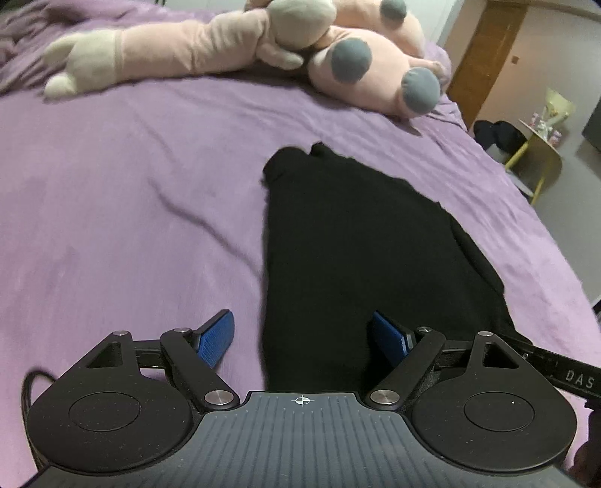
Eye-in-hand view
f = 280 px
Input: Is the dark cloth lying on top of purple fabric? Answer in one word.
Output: Yes
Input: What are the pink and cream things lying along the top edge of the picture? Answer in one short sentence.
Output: They are soft plush toys.
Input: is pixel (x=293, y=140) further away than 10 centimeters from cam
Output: yes
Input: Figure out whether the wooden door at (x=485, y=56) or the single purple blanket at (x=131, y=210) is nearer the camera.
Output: single purple blanket
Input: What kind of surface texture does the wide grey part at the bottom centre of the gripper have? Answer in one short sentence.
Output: It has fine parallel ridges running along it.
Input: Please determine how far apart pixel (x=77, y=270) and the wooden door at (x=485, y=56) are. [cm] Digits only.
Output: 378.9
